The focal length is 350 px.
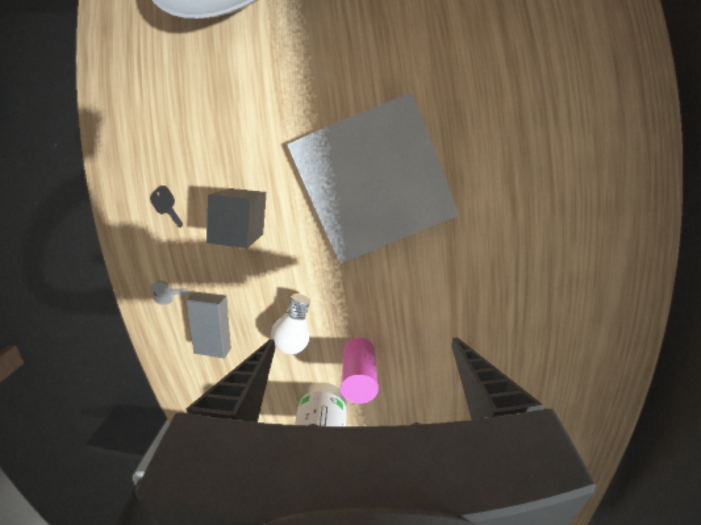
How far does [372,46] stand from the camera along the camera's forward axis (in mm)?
239

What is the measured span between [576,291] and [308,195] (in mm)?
273

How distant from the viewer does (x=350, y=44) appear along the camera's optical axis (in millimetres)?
239

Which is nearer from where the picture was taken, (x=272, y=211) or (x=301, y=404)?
(x=272, y=211)

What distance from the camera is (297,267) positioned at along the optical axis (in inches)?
11.64

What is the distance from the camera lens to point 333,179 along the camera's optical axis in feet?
0.865

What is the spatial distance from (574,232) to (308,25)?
29.7 cm

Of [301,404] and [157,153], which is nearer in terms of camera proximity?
[157,153]

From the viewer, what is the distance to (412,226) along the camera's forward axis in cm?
27.3

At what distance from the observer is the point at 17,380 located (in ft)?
5.075

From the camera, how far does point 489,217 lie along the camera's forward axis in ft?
0.912

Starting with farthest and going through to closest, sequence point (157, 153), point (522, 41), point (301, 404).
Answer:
point (301, 404), point (157, 153), point (522, 41)

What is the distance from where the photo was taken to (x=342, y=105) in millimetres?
255

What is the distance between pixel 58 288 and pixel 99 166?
1.597m

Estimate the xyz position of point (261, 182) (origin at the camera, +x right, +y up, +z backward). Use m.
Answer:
(-0.074, 0.065, -0.274)

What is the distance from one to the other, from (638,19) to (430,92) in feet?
0.860

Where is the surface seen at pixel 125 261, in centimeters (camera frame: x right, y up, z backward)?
(-22.4, -0.1, -29.9)
